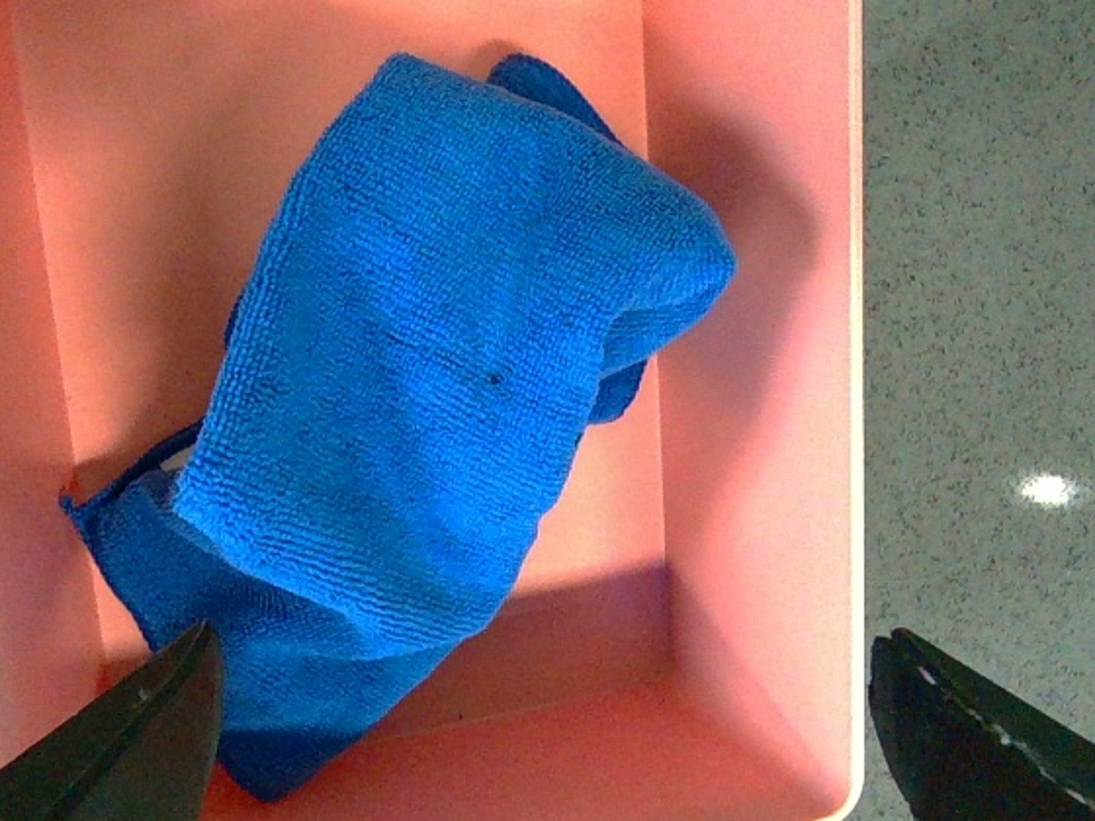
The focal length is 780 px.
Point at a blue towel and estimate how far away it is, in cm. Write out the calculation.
Pixel: (431, 425)
Edge pixels: (234, 311), (537, 526)
Apparent size = √((537 − 234)² + (526 − 311)²) = 372 px
Actual size ≈ 9.8 cm
Distance = focal length × actual size ÷ apparent size = 780 × 9.8 ÷ 372 = 20.5 cm
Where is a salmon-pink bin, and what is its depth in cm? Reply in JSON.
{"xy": [763, 425], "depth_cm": 25.8}
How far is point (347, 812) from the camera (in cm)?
25.7
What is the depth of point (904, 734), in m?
0.093
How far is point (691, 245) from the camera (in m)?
0.213
